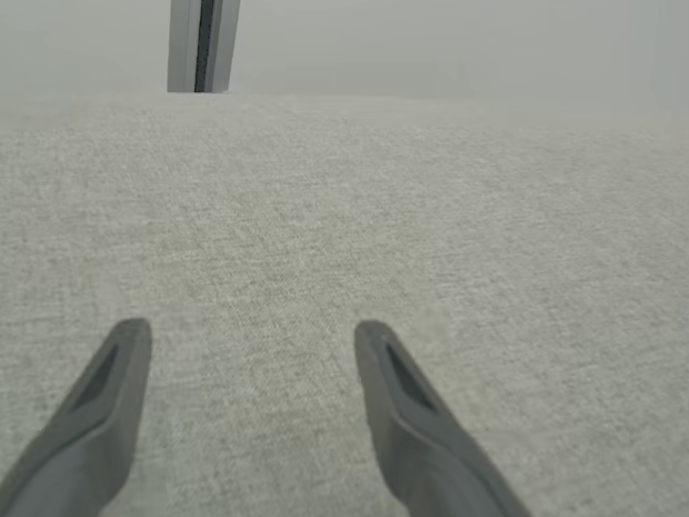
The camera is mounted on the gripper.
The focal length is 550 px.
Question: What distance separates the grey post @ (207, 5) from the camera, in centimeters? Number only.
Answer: 53.9

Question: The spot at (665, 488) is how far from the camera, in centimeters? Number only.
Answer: 13.2

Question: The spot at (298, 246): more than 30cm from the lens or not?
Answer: Nope.

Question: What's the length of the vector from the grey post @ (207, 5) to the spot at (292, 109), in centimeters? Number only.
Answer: 34.3

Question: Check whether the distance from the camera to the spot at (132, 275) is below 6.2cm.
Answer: Nope.

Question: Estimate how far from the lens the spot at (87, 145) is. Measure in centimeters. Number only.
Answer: 20.0

